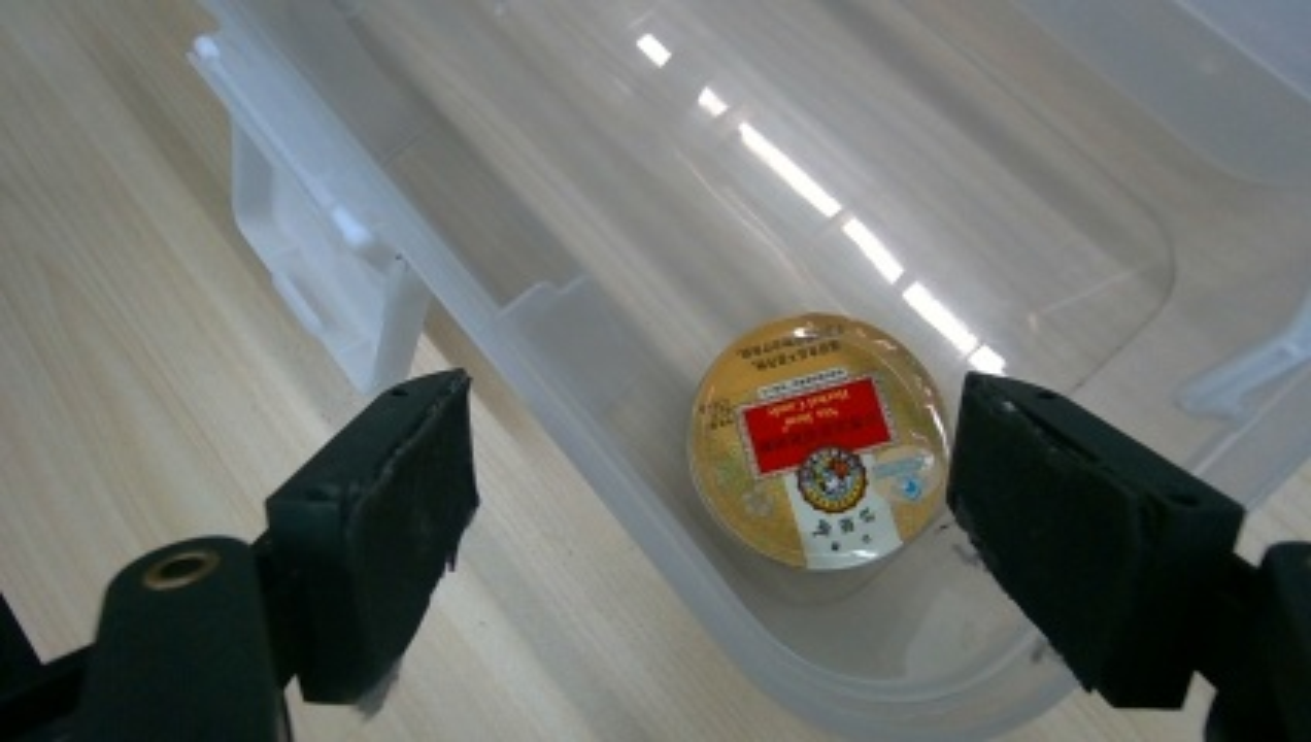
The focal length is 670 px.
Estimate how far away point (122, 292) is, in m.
0.235
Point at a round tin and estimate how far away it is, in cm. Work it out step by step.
Position in the image: (817, 443)
Endpoints: (819, 313), (819, 567)
Size in the image = 567 − 313 = 254 px
Physical size ≈ 6.8 cm
Distance = focal length × physical size ÷ size in the image = 670 × 6.8 ÷ 254 = 17.9 cm
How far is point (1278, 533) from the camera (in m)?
0.191
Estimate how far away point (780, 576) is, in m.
0.198
